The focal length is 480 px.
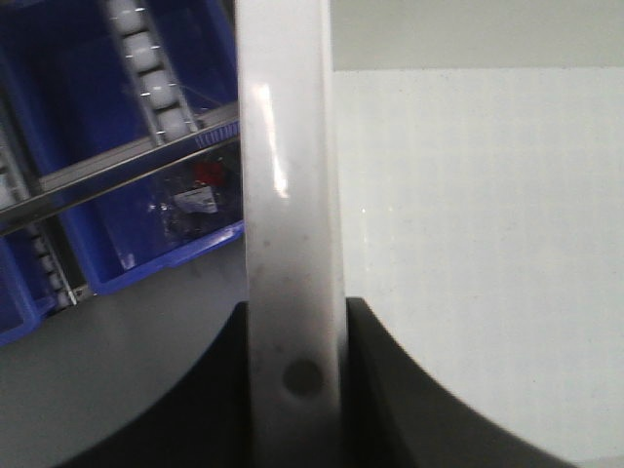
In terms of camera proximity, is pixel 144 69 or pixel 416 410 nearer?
pixel 416 410

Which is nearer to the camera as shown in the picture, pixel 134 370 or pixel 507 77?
pixel 507 77

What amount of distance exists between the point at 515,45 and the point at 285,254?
0.26 m

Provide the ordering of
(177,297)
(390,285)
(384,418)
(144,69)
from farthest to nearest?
1. (177,297)
2. (144,69)
3. (390,285)
4. (384,418)

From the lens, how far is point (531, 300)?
30.9cm

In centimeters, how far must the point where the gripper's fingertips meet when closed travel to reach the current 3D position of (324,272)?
3.7

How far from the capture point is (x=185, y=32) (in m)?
0.94

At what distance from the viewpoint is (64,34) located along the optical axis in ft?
2.98

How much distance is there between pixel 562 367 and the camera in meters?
0.31

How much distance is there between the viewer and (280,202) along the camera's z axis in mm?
84

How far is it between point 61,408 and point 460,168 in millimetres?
1092

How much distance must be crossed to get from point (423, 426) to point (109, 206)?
3.247 ft

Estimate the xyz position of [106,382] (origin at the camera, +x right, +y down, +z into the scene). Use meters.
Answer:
(-0.423, 0.374, 1.065)

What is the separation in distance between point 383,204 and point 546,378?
0.491ft

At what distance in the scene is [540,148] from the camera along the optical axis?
12.52 inches

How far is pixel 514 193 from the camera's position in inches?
12.43

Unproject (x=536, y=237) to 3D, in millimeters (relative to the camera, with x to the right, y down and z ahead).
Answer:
(152, 17, 314)

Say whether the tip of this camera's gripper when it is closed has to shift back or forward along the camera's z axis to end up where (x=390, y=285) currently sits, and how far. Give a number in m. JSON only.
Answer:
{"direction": "forward", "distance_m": 0.183}

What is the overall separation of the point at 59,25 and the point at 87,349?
662 millimetres

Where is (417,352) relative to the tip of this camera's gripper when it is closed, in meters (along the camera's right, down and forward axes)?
(0.071, 0.056, 0.176)

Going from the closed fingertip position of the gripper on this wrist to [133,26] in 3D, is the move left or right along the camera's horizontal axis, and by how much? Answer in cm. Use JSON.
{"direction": "left", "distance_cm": 15.8}

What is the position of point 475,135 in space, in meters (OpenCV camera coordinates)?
(0.112, -0.049, 0.313)

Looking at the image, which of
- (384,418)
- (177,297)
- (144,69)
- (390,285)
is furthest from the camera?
(177,297)

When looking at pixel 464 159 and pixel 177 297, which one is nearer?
pixel 464 159

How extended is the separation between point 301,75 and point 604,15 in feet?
0.79

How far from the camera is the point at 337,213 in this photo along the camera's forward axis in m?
0.09

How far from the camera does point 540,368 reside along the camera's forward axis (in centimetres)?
30.7
